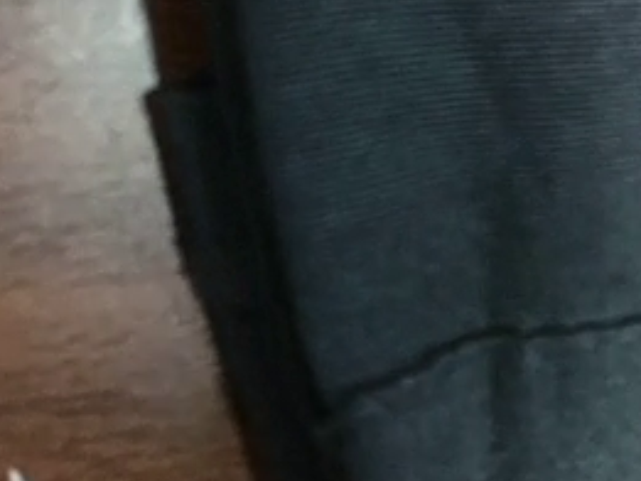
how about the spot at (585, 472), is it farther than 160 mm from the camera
no
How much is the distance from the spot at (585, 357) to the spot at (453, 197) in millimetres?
My estimate is 22 mm.
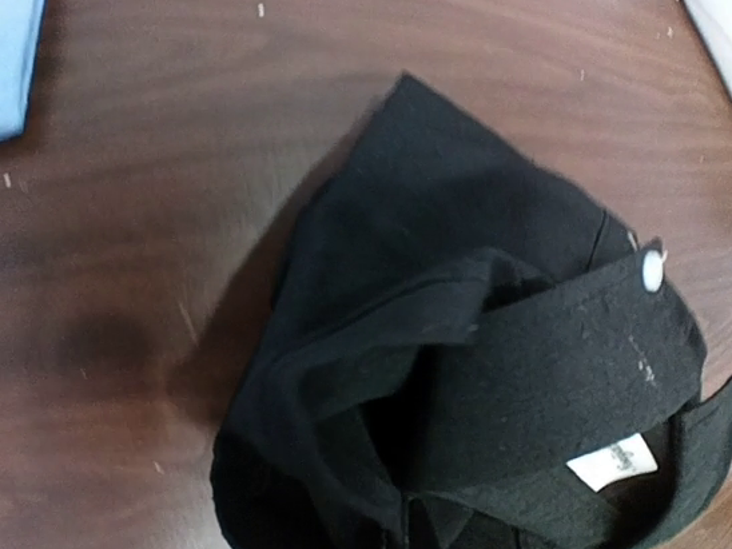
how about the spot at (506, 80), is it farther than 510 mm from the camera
no
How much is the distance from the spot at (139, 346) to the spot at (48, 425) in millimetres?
My estimate is 54 mm.
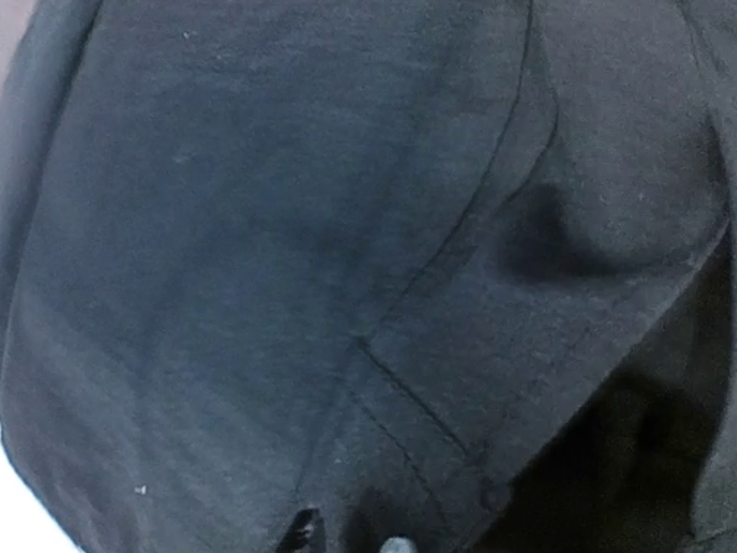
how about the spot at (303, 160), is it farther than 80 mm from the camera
yes
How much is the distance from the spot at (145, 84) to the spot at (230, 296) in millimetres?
My estimate is 85 mm.
